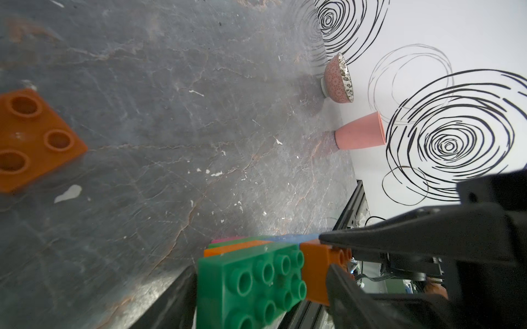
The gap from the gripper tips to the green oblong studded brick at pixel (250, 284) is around 16 mm.
